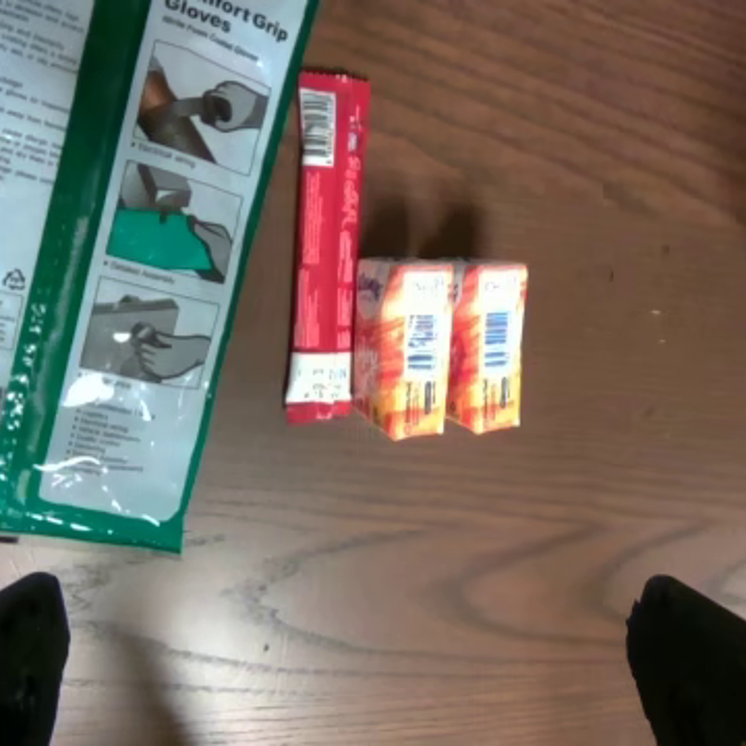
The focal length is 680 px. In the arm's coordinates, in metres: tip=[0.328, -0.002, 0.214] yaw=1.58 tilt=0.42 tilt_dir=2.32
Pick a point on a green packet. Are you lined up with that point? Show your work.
Green packet: at (100, 110)
Going straight down, the gripper lands at: (188, 369)
Offset right in the picture ~ -0.032 m
Offset up in the picture ~ 0.104 m
Picture right, in the arm's axes = (cos(yaw), sin(yaw)) = (cos(1.58), sin(1.58)) = (-0.009, 1.000)
Picture up, in the arm's axes = (-sin(yaw), cos(yaw)) = (-1.000, -0.009)
Move = offset right * picture right + offset up * picture up = -0.032 * (-0.009, 1.000) + 0.104 * (-1.000, -0.009) = (-0.104, -0.033) m
Goal = tip + move = (0.328, -0.002) + (-0.104, -0.033) = (0.224, -0.035) m
Length of the move = sqrt((-0.104)**2 + (-0.033)**2) = 0.109 m
Lined up (within 0.02 m)? 0.109 >= 0.02, so no
